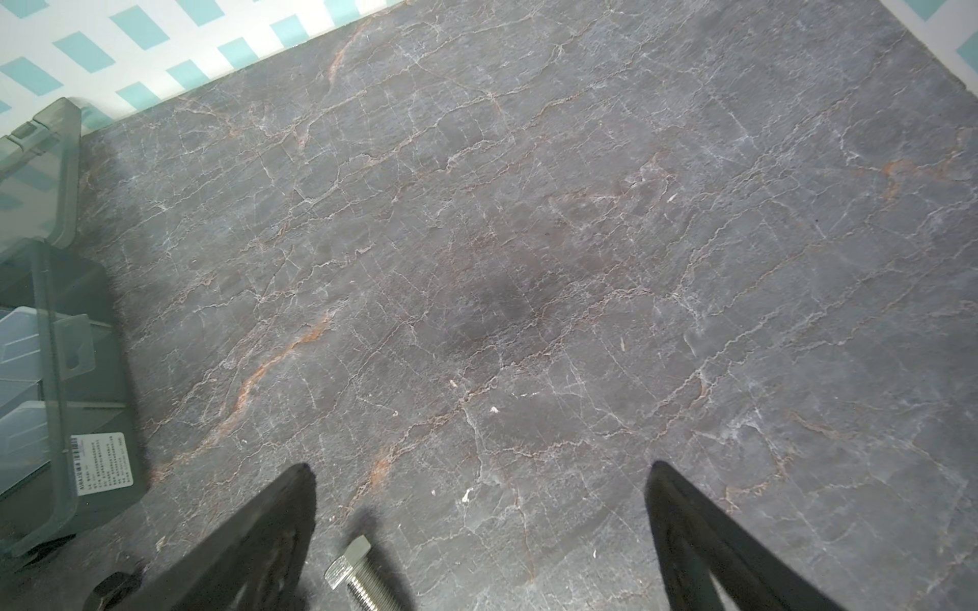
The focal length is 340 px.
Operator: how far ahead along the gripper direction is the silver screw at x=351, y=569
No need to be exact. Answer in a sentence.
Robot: Measured along the approach axis, the fingertips are short of the silver screw at x=351, y=569 by 0.04 meters.
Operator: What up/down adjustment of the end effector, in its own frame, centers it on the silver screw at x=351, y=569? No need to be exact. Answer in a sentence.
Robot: The up/down move of the end effector in its own frame that lines it up with the silver screw at x=351, y=569 is 0.12 meters down.
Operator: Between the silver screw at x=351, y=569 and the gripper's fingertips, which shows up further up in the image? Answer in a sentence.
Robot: In the image, the gripper's fingertips appear further up.
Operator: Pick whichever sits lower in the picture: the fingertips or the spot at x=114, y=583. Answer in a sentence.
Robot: The spot at x=114, y=583 is lower in the picture.
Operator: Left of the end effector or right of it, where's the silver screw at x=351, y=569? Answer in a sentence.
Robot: To bring the tool in line with the silver screw at x=351, y=569, nudge it left.
